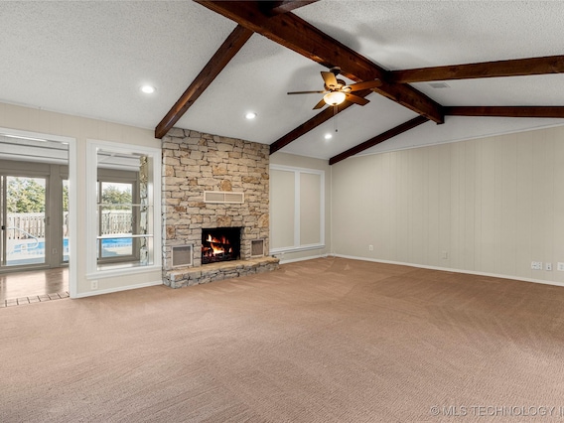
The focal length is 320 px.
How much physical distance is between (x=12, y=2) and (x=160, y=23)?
1.19 metres

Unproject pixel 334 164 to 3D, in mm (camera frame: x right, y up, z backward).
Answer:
(1404, 1265, -8578)

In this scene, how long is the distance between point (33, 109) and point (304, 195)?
212 inches

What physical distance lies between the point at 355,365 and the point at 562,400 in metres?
1.40

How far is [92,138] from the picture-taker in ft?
16.2

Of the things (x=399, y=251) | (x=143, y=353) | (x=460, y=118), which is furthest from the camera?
(x=399, y=251)

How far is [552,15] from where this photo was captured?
2.51 meters

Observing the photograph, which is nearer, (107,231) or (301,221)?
(107,231)

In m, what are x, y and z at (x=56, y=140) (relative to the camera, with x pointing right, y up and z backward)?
(-3.20, 1.01, -4.70)

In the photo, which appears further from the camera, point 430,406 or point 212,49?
point 212,49

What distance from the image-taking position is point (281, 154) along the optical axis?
24.8ft

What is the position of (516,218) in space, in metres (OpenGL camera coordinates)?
(4.21, -0.13, -5.61)

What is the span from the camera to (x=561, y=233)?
515 cm

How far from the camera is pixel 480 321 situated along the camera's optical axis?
3.63 meters

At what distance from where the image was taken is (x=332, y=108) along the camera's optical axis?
567 cm

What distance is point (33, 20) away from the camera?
310 centimetres

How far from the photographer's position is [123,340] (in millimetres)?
3245

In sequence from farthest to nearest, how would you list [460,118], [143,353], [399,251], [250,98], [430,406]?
[399,251]
[460,118]
[250,98]
[143,353]
[430,406]

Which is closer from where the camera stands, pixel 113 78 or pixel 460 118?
pixel 113 78

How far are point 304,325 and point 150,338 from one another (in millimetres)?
1598

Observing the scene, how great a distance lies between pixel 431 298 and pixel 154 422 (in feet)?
12.7

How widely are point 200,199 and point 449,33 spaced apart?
4.53 m

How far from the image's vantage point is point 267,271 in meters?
6.57
